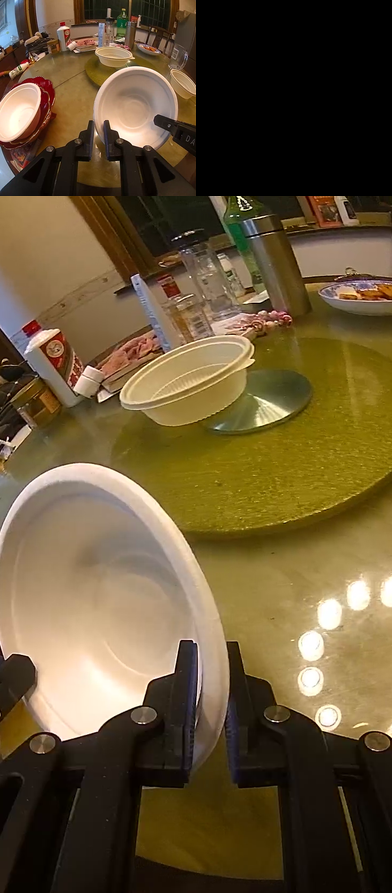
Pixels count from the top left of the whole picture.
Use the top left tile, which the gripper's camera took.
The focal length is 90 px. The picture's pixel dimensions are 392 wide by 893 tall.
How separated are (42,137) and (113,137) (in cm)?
19.5

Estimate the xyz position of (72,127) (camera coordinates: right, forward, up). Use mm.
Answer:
(-64, 213, -73)

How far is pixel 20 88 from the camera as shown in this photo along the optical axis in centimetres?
18.1

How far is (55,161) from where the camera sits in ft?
0.20

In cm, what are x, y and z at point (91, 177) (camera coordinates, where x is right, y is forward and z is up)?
(-1.3, 13.8, -16.1)

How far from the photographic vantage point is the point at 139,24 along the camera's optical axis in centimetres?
111.4

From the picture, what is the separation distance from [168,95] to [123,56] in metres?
0.31

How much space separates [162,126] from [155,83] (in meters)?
0.07

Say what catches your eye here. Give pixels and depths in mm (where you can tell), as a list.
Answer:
- round table (73,96): 279 mm
- smaller white bowl (17,111)
- small bottle (18,70)
- steel flask (130,34): 464 mm
- large white foam bowl (134,105): 161 mm
- glass mug (178,57)

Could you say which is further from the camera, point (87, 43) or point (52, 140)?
point (87, 43)

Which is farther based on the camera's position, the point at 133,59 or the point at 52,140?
the point at 133,59

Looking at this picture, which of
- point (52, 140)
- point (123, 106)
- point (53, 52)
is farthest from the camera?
point (53, 52)

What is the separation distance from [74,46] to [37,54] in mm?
321

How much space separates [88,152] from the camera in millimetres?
69

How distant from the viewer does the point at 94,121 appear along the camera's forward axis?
124 mm

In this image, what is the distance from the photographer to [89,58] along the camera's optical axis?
44.5cm

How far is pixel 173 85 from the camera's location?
25.2 centimetres

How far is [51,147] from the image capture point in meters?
0.07
